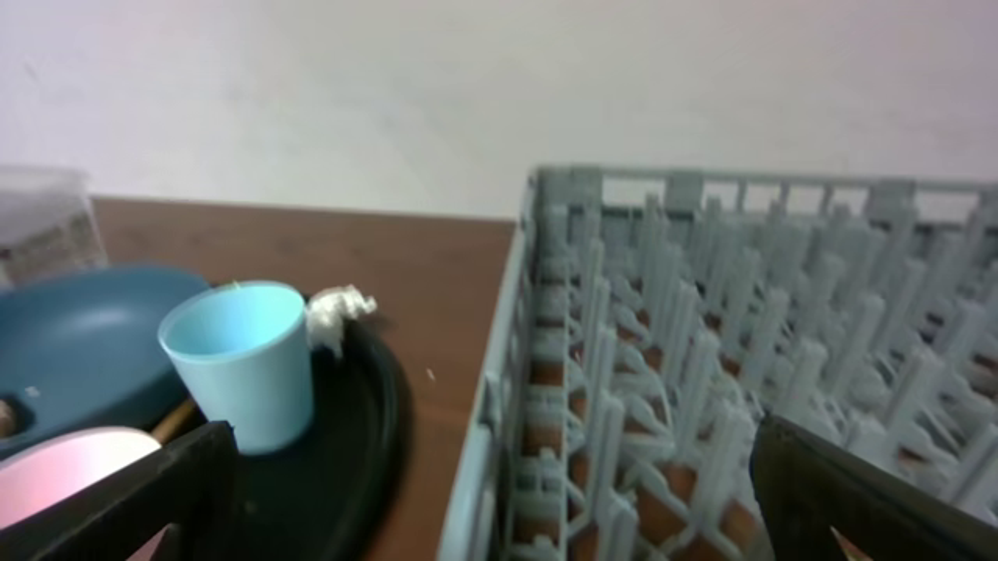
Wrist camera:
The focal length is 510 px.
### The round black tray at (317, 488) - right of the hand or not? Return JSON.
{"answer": false}

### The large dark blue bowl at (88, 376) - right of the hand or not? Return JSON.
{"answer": false}

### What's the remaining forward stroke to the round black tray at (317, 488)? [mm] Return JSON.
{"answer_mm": 141}

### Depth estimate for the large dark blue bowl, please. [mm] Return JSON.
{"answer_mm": 368}

